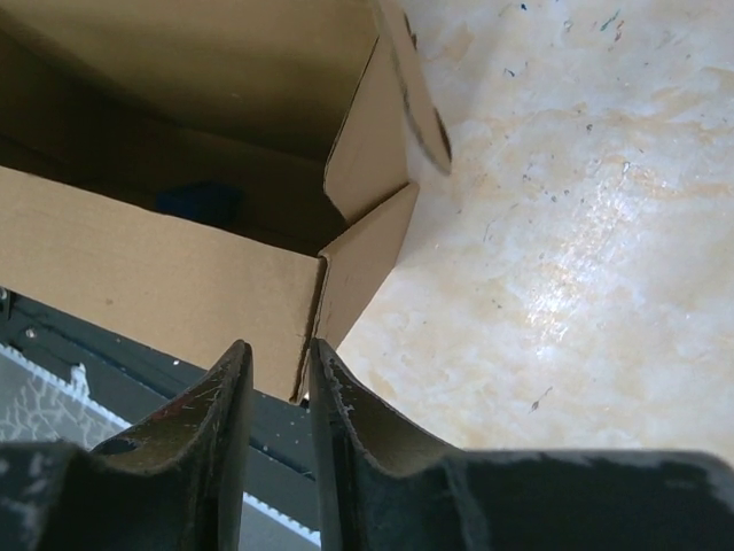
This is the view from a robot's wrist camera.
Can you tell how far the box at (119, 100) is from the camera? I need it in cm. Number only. 36.0
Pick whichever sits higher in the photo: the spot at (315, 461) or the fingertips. The fingertips.
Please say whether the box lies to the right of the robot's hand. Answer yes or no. No.
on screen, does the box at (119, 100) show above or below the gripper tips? Above.
